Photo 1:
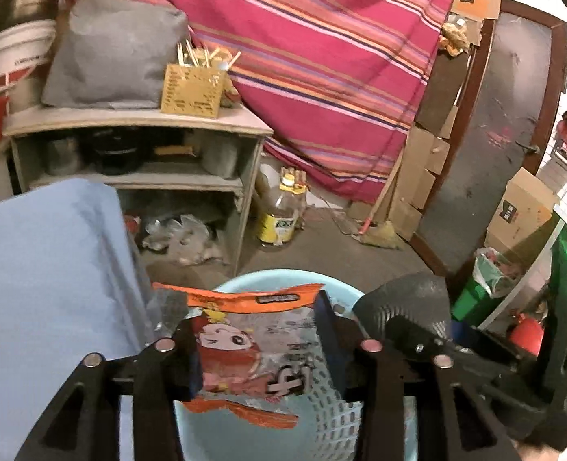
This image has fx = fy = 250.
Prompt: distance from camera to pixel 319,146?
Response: 44.0 inches

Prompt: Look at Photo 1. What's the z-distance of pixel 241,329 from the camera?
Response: 4.1 inches

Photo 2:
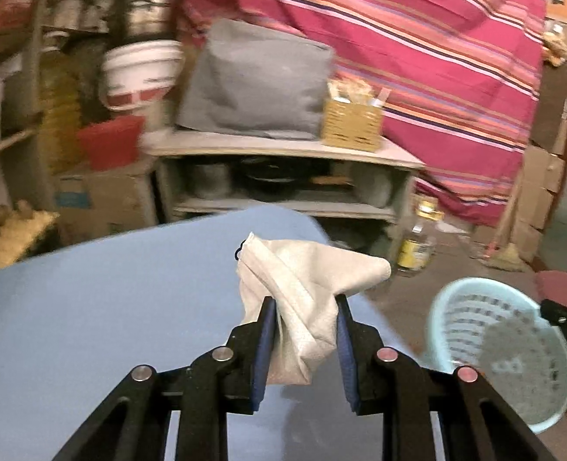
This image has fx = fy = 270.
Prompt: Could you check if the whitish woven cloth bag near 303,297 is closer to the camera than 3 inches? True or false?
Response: false

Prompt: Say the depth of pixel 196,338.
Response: 10.2 inches

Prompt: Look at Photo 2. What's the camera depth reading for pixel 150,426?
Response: 1.9 inches

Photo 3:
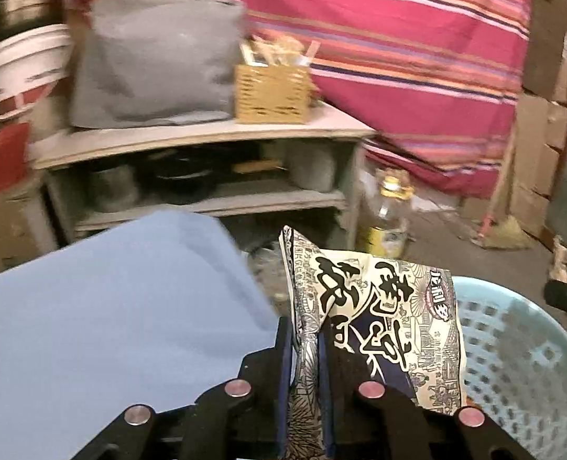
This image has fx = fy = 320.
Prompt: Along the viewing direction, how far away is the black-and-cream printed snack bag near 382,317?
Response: 5.2 inches

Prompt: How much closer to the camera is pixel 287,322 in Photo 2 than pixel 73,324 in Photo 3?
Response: 6.5 inches

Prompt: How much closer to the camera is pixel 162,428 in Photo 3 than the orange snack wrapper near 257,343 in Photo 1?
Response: 1.5 inches

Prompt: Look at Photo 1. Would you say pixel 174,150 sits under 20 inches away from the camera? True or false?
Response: false

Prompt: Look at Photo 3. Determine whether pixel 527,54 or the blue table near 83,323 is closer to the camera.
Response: the blue table near 83,323

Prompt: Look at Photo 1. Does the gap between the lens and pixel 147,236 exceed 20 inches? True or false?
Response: true

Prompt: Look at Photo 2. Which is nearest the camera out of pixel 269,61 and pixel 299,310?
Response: pixel 299,310

